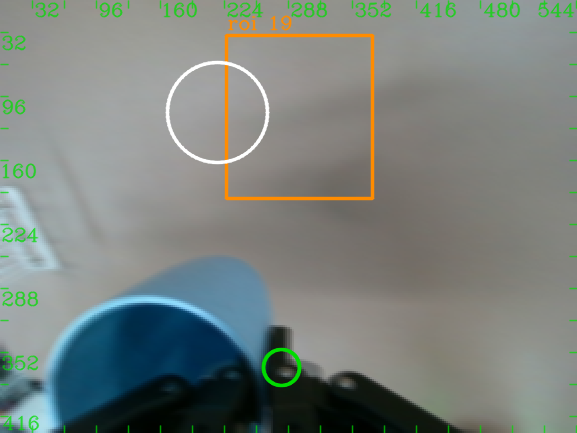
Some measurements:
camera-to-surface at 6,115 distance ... 737 mm
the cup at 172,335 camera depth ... 192 mm
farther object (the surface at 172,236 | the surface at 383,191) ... The surface at 172,236
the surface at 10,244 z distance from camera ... 979 mm
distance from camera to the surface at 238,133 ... 506 mm
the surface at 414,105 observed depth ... 392 mm
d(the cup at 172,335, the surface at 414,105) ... 345 mm
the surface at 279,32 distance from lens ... 421 mm
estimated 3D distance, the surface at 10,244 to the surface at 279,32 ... 1006 mm
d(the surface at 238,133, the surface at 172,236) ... 275 mm
